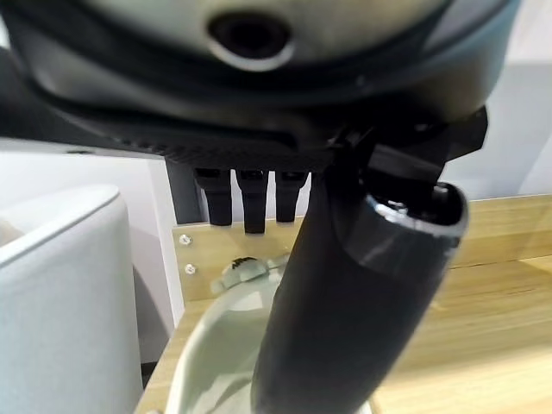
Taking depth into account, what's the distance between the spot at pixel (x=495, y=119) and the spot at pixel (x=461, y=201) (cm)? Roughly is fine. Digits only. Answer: 36
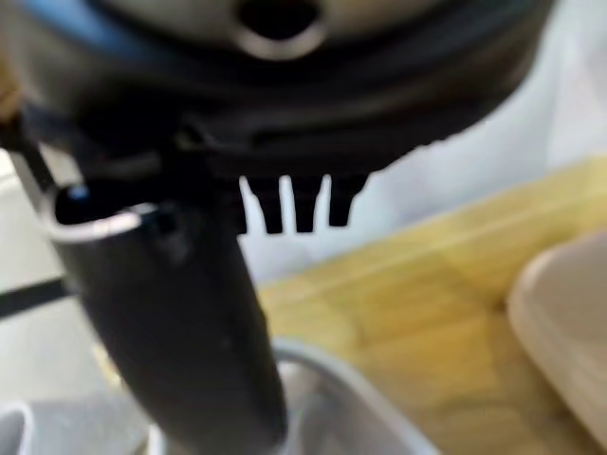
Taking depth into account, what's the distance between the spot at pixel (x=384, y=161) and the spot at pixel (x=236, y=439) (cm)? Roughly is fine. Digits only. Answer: 8
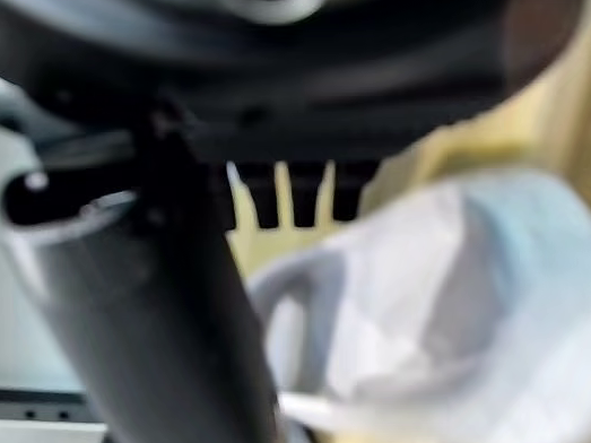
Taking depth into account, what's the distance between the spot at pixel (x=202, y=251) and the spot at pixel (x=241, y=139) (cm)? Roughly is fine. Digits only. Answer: 2
